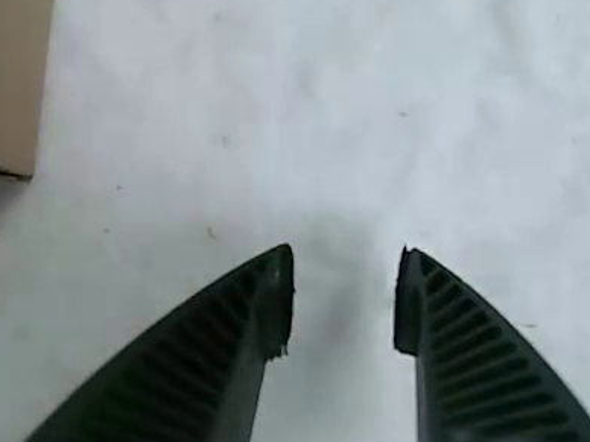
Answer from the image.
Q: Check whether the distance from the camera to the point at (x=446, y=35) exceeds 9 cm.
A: yes
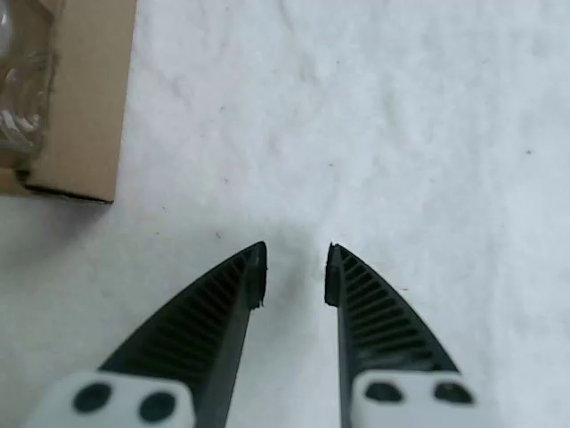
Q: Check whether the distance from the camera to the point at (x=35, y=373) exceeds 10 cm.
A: yes
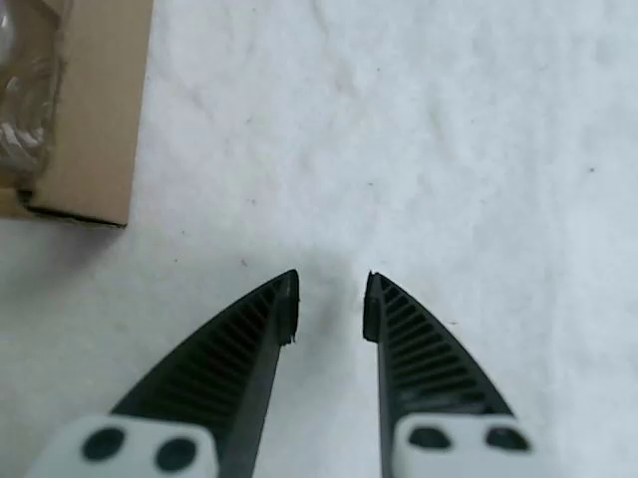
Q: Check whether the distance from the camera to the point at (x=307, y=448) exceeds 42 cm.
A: no
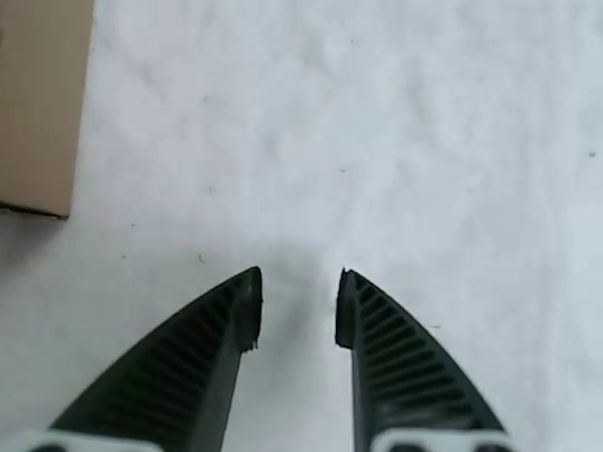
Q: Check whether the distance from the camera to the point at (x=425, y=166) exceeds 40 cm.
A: no
